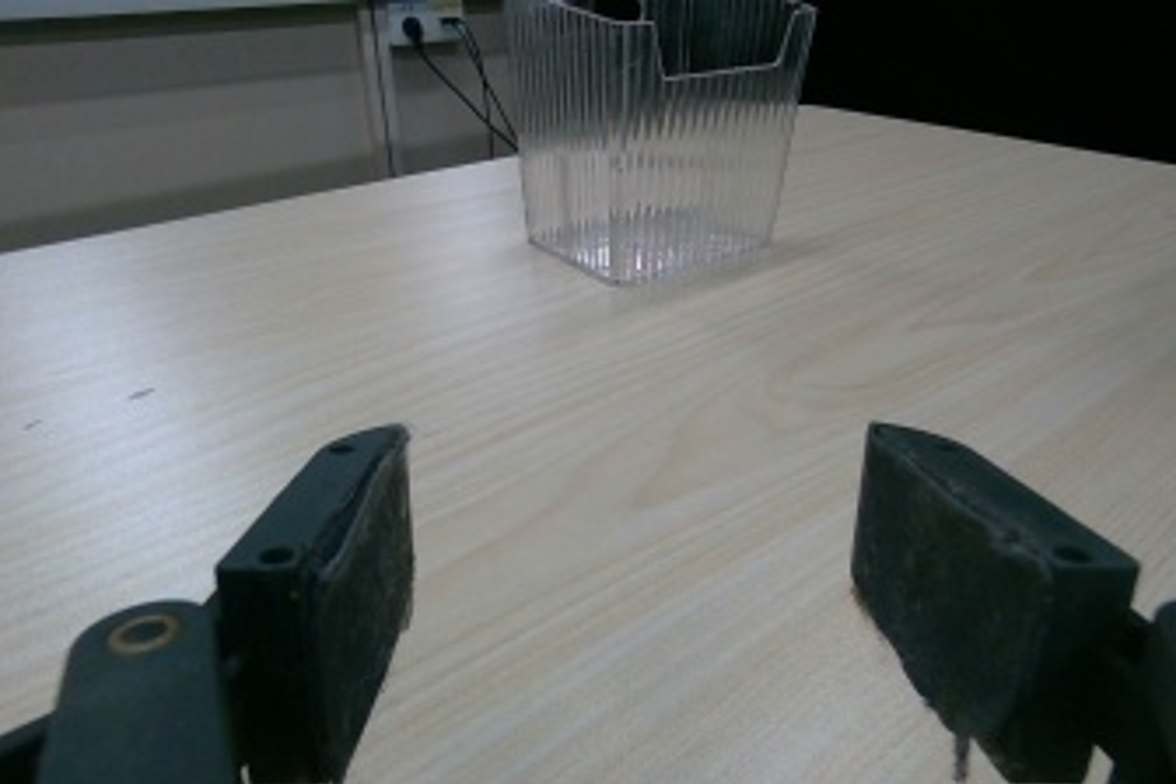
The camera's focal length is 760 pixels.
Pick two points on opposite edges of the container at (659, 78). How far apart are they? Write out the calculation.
Real size ≈ 12.1 cm
Edge pixels: (519, 141), (789, 141)
Size in the image = 789 − 519 = 270 px
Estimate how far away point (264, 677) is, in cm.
6.8
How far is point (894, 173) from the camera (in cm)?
48.7
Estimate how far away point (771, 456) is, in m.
0.23
